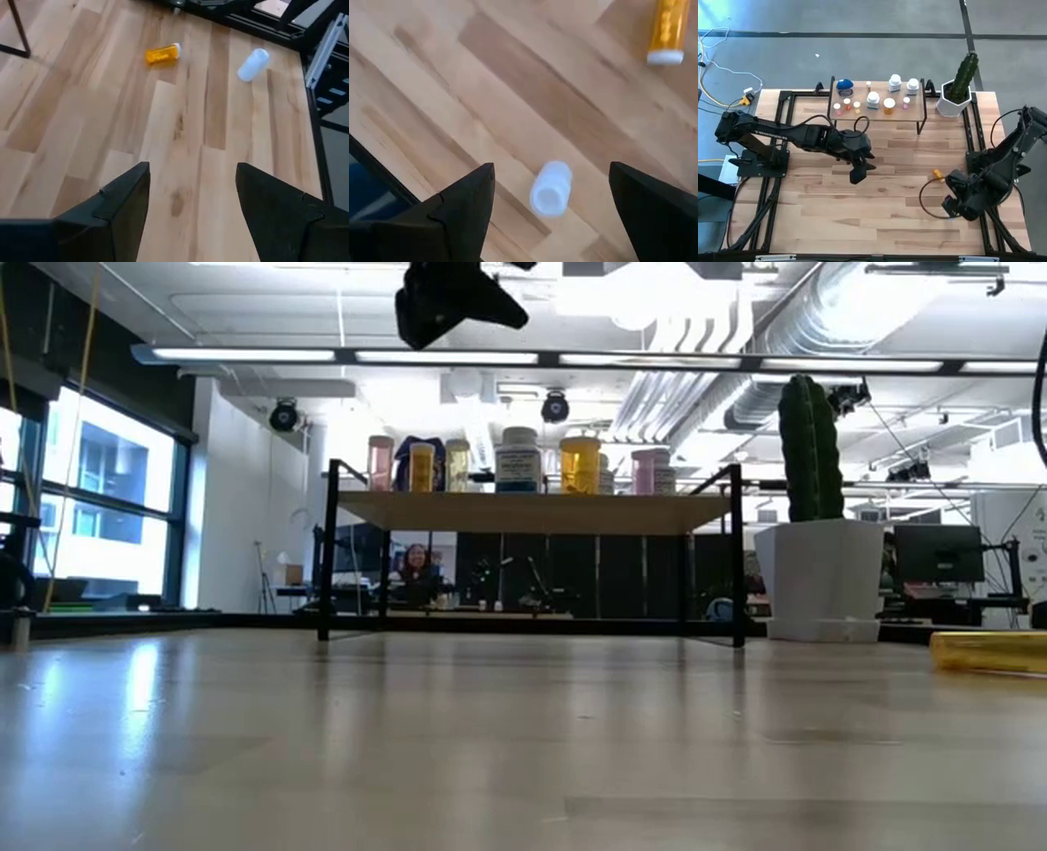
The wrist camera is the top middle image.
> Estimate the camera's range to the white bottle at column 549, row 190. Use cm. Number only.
19.0
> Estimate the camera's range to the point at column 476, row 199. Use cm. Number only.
8.1
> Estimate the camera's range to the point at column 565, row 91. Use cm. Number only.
23.3
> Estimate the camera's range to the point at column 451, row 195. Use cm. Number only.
7.3
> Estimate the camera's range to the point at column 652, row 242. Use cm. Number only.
7.4
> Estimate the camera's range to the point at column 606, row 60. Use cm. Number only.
21.9
